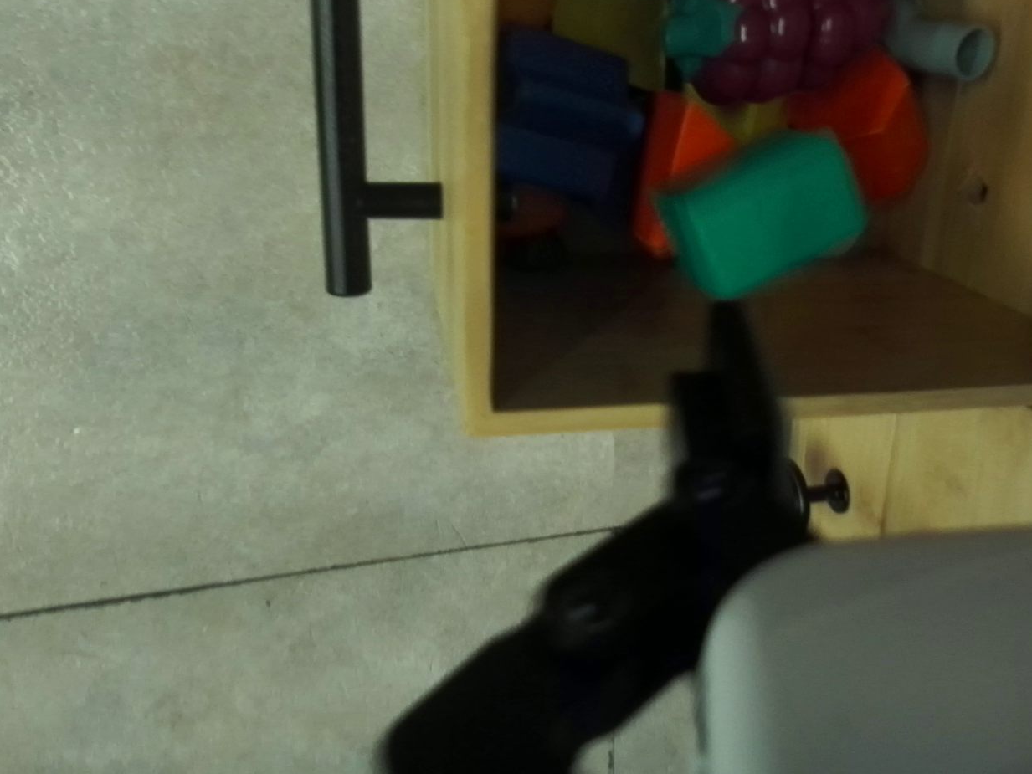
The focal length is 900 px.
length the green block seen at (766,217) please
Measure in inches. 2.2 in
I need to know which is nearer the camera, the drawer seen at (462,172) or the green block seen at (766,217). The drawer
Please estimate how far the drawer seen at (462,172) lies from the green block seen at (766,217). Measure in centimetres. 9.9 cm
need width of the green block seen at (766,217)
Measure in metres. 0.036 m
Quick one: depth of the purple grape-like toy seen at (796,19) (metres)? 0.259 m
